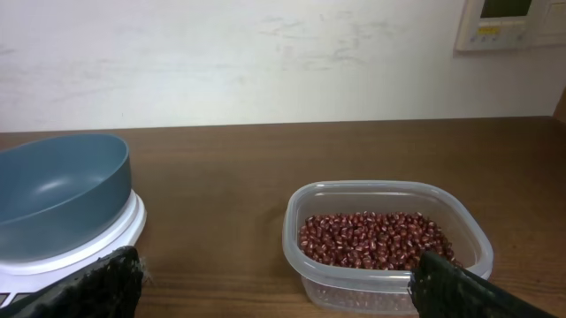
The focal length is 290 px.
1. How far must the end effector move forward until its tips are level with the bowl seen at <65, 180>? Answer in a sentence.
The bowl seen at <65, 180> lies ahead of the gripper tips, along the gripper axis, by 24.3 centimeters.
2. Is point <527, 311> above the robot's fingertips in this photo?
No.
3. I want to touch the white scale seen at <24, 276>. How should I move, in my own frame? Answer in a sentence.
The arm brings its fingertips to the white scale seen at <24, 276> by translating the gripper 24.5 centimeters to the left, 14.5 centimeters down and 12.6 centimeters forward.
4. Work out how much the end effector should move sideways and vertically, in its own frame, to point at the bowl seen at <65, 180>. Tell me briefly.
Move 27.4 centimeters to the left and 10.4 centimeters down.
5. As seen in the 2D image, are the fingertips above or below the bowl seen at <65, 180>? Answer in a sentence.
In the 2D image, the fingertips are below the bowl seen at <65, 180>.
